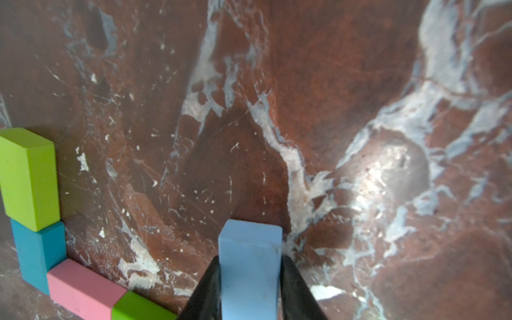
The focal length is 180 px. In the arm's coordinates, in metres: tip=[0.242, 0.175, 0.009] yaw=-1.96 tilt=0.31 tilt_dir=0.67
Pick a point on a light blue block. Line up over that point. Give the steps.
Light blue block: pixel (249, 266)
Spot straight below the gripper: (251, 263)
Gap right in the picture: about 0.003 m
Gap up in the picture: about 0.010 m
Picture right, in the arm's axes = (cos(yaw), sin(yaw)) = (cos(-1.96), sin(-1.96)) = (-0.379, -0.925)
Picture up, in the arm's axes = (-sin(yaw), cos(yaw)) = (0.925, -0.379)
Move = gap right * picture right + gap up * picture up = 0.003 * (-0.379, -0.925) + 0.010 * (0.925, -0.379) = (0.008, -0.007) m
Target = tip + move = (0.242, 0.175) + (0.008, -0.007) = (0.250, 0.168) m
Length of the move = sqrt(0.008^2 + (-0.007)^2) = 0.011 m
Lined up before moving (within 0.02 m)? 0.011 < 0.02, so yes
